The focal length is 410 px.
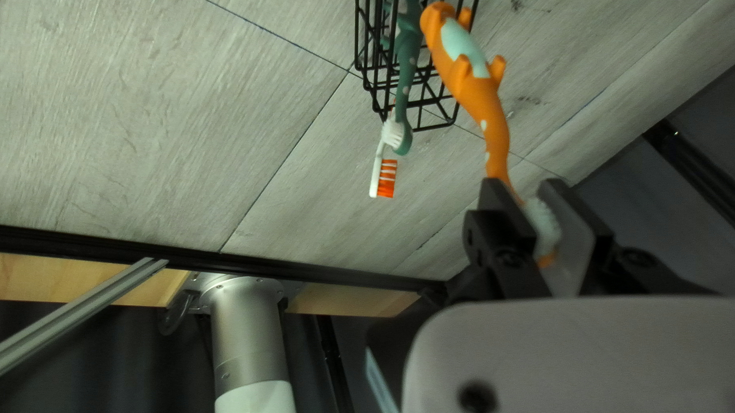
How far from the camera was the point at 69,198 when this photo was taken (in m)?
0.409

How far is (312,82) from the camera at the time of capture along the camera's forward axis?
1.254 feet

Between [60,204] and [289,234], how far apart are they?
0.252 metres

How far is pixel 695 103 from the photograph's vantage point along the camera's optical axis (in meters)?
0.644

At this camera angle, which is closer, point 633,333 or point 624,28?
point 633,333

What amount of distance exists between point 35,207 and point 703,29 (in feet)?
2.424

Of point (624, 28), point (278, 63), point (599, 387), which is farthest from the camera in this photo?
point (624, 28)

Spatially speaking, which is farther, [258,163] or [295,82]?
[258,163]

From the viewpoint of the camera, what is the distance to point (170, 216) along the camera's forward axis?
467 mm

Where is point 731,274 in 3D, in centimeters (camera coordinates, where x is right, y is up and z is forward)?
(51.8, -10.0, 58.0)

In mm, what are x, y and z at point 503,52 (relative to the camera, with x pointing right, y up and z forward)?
(143, 153, 416)

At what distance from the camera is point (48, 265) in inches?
18.82

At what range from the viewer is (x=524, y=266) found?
0.115m

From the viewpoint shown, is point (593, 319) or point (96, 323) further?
point (96, 323)

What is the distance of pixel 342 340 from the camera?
1.058m

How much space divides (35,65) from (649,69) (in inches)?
24.42

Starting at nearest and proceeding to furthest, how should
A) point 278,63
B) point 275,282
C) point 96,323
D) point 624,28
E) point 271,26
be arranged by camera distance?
point 271,26 < point 278,63 < point 624,28 < point 275,282 < point 96,323

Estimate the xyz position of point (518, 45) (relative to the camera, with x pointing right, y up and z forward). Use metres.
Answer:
(0.157, 0.159, 0.415)

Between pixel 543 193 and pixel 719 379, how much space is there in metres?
0.093

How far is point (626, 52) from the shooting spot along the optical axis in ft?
1.522

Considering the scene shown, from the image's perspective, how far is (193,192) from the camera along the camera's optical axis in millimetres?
450

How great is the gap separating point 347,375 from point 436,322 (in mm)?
1023

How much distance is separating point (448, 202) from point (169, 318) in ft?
1.450
